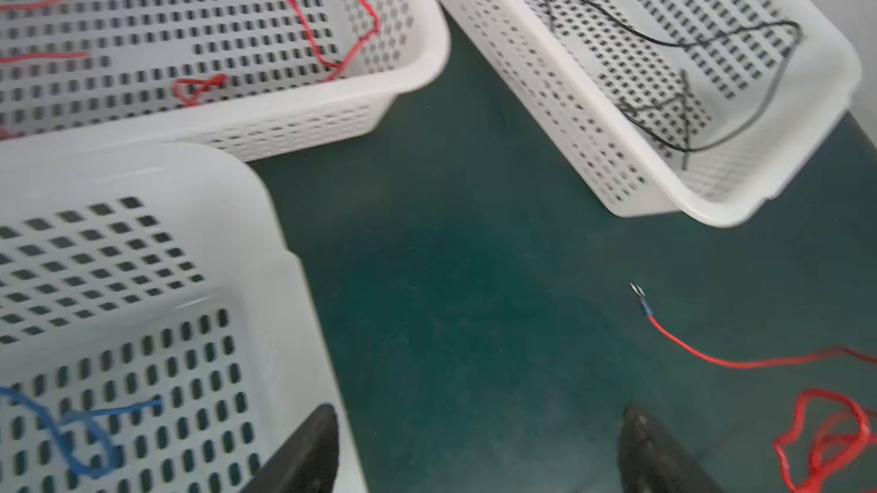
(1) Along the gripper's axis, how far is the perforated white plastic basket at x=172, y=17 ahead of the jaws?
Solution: 27.3 centimetres
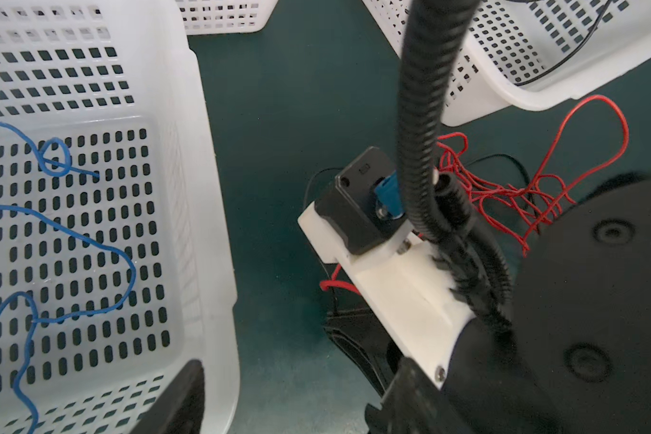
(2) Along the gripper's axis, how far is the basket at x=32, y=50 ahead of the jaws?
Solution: 17.6 centimetres
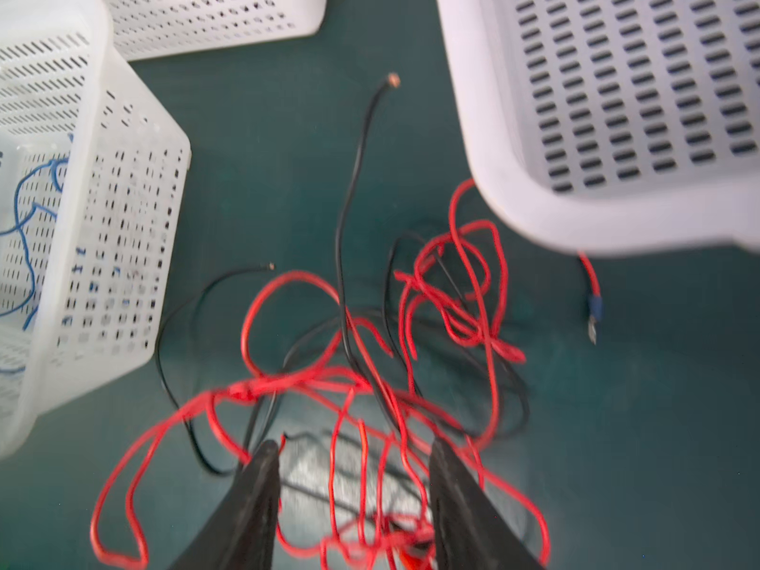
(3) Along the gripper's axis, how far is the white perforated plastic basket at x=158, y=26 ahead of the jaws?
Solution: 24.9 centimetres
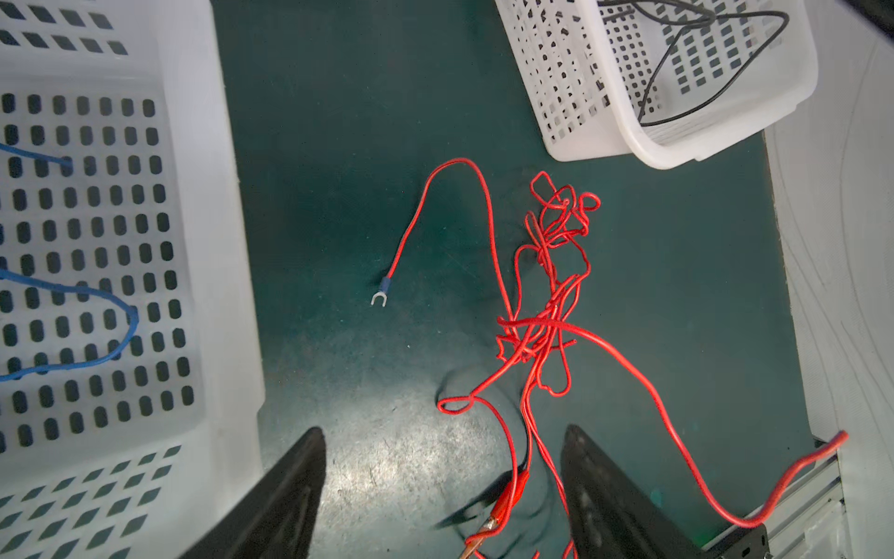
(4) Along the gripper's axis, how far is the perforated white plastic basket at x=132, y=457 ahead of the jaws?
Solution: 4.4 centimetres
